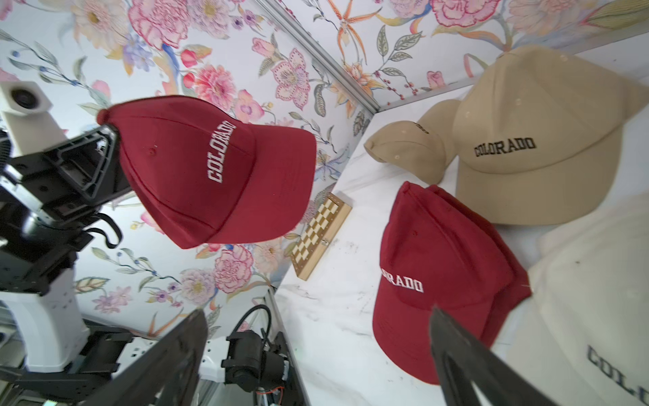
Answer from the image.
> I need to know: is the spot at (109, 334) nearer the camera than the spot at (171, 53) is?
Yes
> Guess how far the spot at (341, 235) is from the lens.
62.2 centimetres
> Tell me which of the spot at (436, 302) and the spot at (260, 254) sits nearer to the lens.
The spot at (436, 302)
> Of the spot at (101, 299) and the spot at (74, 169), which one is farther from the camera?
The spot at (101, 299)
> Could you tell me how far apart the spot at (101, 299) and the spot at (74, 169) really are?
63.8 centimetres
